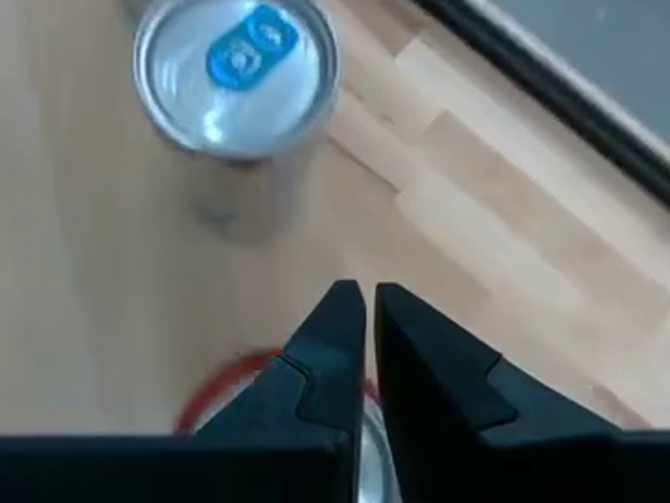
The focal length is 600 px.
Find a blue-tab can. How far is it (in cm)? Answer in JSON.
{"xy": [236, 52], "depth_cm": 15.2}
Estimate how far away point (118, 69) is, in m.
0.287
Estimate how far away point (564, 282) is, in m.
0.436
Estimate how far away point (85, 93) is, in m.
0.283
